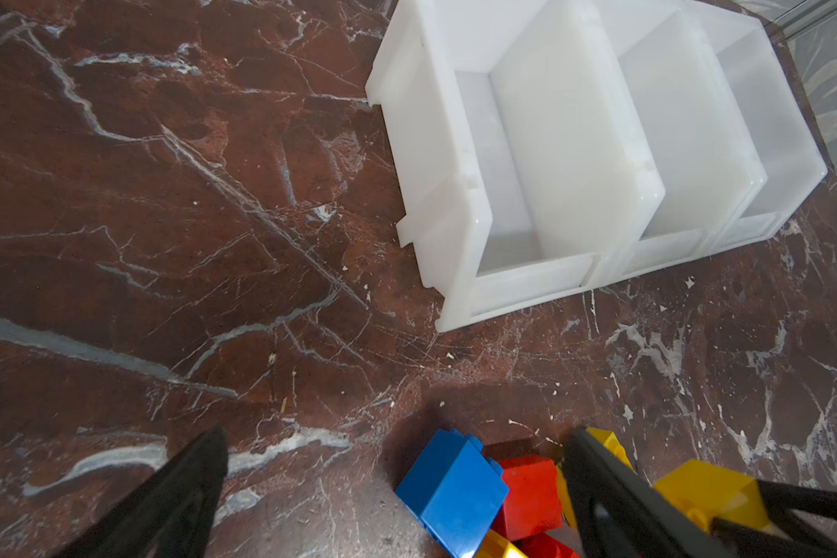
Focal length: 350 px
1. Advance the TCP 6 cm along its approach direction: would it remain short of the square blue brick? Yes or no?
No
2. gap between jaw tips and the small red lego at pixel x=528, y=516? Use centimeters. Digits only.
14.9
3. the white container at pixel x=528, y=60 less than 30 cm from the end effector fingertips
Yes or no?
Yes
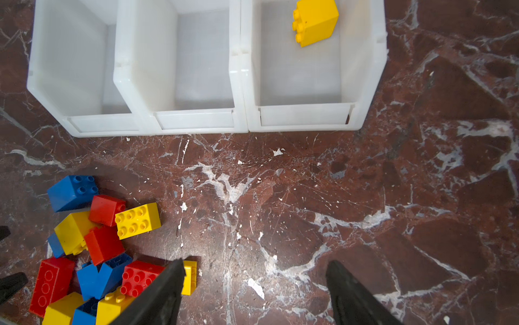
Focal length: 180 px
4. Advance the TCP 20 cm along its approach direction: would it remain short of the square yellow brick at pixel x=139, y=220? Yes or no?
No
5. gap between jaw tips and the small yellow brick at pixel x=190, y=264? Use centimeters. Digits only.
17.1
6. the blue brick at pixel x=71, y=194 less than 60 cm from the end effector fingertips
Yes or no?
Yes
